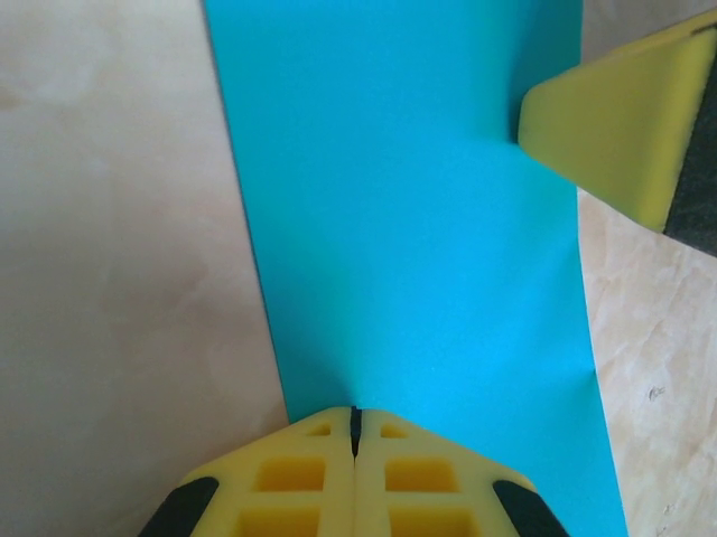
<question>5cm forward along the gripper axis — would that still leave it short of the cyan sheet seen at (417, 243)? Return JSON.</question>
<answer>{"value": false}</answer>
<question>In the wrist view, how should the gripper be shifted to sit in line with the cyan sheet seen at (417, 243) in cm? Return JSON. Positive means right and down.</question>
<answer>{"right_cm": 1.4, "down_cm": -3.4}</answer>
